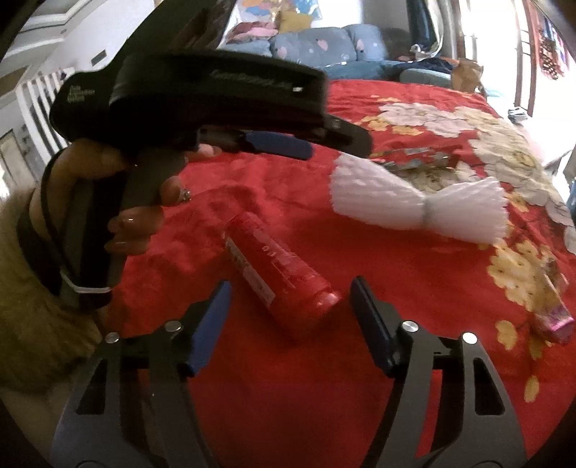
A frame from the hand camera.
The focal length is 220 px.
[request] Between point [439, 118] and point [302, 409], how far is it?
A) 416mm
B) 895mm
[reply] A) 416mm
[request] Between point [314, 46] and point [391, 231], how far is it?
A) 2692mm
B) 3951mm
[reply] A) 2692mm
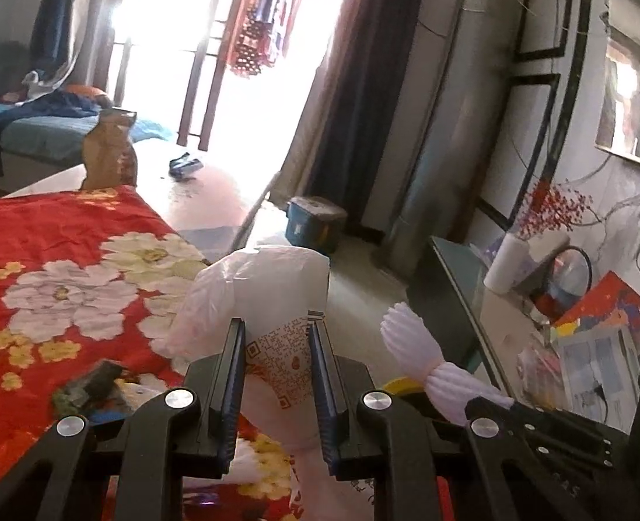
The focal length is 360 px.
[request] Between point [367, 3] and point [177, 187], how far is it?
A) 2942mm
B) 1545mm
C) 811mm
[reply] B) 1545mm
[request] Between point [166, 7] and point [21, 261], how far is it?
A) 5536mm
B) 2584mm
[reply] B) 2584mm
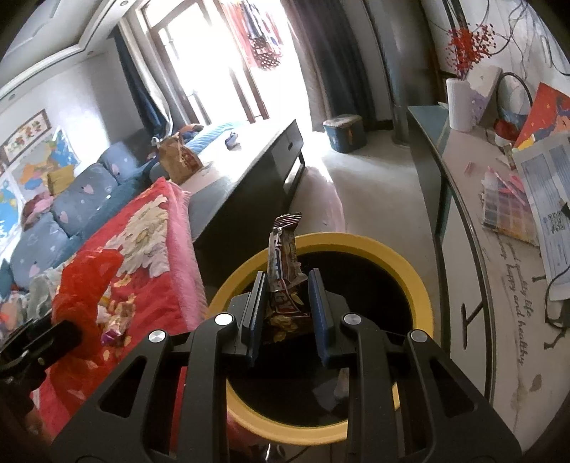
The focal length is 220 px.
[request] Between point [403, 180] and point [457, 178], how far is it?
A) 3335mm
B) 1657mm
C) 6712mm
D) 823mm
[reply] D) 823mm
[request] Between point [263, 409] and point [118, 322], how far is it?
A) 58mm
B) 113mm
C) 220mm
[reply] C) 220mm
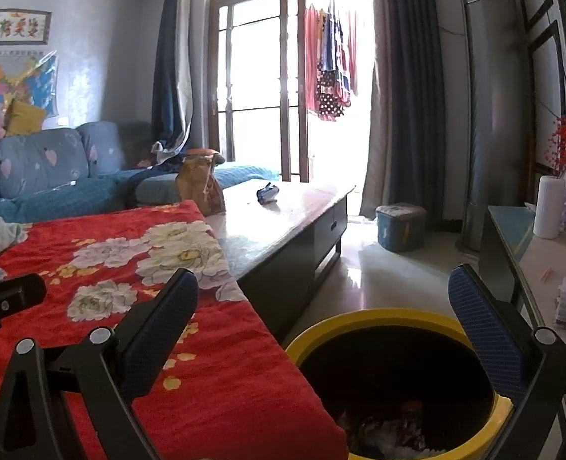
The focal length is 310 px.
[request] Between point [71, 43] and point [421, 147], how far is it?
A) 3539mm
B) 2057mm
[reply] A) 3539mm
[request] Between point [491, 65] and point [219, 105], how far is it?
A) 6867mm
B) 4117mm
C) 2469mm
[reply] C) 2469mm
